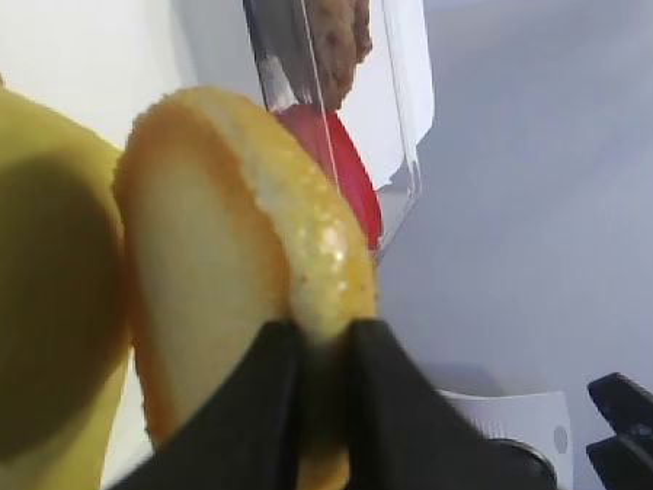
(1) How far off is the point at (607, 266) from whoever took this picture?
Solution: Close to 67.1 inches.
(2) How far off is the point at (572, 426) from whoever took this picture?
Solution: Close to 76.9 inches.
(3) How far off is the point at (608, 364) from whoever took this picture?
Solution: Close to 72.0 inches.
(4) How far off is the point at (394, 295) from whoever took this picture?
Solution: Close to 77.0 inches.
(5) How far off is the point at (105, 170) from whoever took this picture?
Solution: Close to 6.9 inches.
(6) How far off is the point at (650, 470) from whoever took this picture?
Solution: Close to 14.6 inches.
